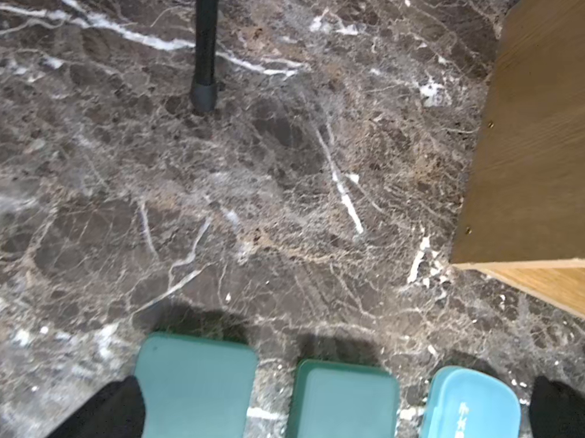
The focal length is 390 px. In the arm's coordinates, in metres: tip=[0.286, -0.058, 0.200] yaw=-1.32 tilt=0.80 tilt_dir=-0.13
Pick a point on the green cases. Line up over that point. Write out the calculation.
Green cases: at (189, 431)
Where the gripper would land: (248, 330)
Error right in the image ≈ -0.034 m
Error up in the image ≈ -0.047 m
Image right, in the arm's axes = (cos(yaw), sin(yaw)) = (cos(-1.32), sin(-1.32)) = (0.248, -0.969)
Image up, in the arm's axes = (-sin(yaw), cos(yaw)) = (0.969, 0.248)
Move = error right × image right + error up × image up = -0.034 × (0.248, -0.969) + (-0.047) × (0.969, 0.248) = (-0.054, 0.021) m
New position = tip + move = (0.286, -0.058) + (-0.054, 0.021) = (0.232, -0.037) m
Distance to move = √((-0.054)² + 0.021²) = 0.058 m
Lined up already (within 0.02 m)? 0.058 ≥ 0.02, so no
